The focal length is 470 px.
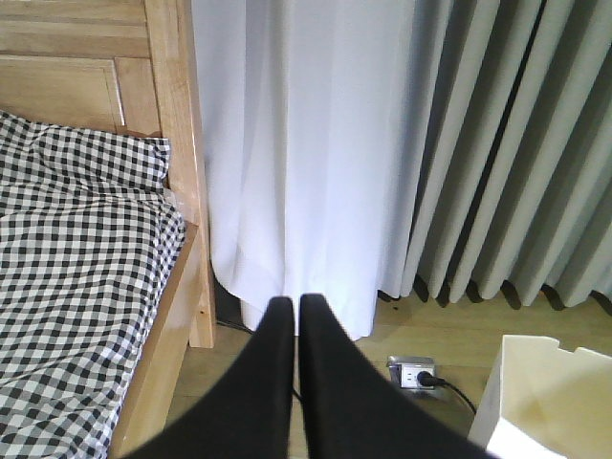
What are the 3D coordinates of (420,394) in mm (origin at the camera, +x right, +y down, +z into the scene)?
(311, 463, 1188)

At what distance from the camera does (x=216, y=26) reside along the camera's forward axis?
3.066 ft

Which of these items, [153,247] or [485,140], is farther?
[485,140]

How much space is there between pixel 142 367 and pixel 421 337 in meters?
0.87

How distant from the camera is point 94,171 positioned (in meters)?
0.89

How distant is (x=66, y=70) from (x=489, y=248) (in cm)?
114.1

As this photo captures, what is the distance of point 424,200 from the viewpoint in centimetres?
120.7

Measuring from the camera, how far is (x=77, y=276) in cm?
70.8

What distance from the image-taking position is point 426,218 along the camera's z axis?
124.6cm

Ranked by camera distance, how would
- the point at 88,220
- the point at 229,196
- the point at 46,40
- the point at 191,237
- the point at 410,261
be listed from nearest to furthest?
the point at 88,220 → the point at 46,40 → the point at 191,237 → the point at 229,196 → the point at 410,261

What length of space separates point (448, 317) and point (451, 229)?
0.30 m

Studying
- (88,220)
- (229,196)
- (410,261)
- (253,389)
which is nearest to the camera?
(253,389)

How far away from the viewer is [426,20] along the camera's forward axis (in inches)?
38.52

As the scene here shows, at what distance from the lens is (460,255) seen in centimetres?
133.7

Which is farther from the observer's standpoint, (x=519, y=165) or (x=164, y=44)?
(x=519, y=165)

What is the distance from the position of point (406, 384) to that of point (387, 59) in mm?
784

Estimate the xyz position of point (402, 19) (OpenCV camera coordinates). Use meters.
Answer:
(0.198, -0.351, 0.885)

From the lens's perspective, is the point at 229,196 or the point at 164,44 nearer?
the point at 164,44

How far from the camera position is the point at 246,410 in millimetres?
70

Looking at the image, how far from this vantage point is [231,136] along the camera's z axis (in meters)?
1.03

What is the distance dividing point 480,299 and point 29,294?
1.25m

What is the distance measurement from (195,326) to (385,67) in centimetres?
77.3

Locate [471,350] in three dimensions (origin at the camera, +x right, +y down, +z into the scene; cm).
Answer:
(48.3, 38.9, 130.8)
